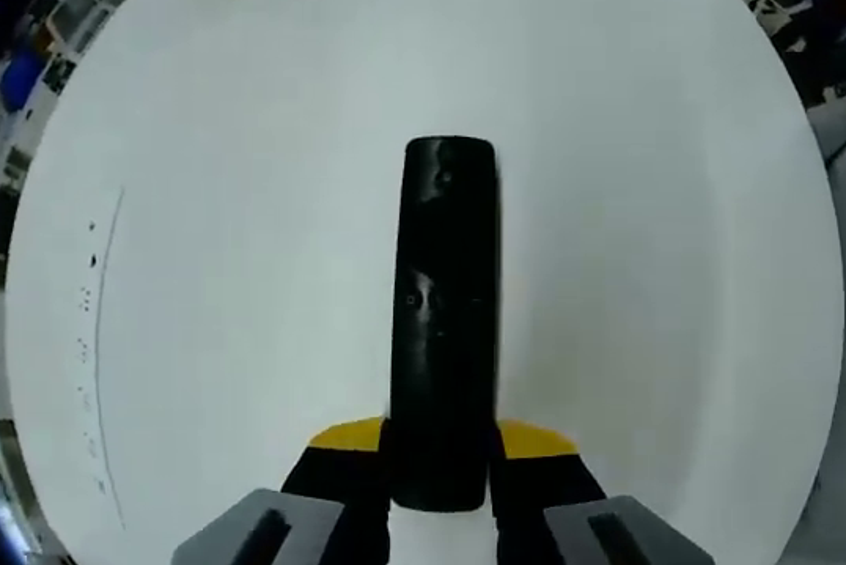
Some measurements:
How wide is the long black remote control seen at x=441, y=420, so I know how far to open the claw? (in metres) 0.037 metres
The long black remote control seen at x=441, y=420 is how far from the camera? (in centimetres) 10.6 centimetres
